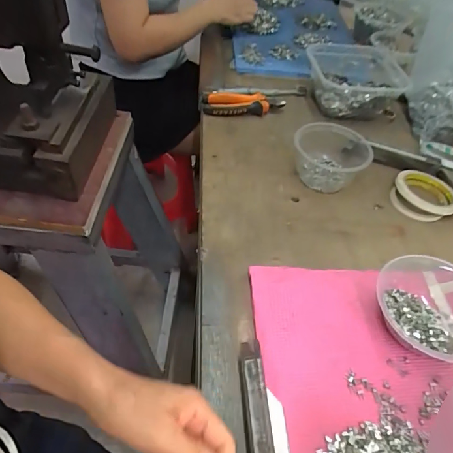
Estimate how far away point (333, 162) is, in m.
0.576
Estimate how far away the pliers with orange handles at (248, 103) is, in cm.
71.3
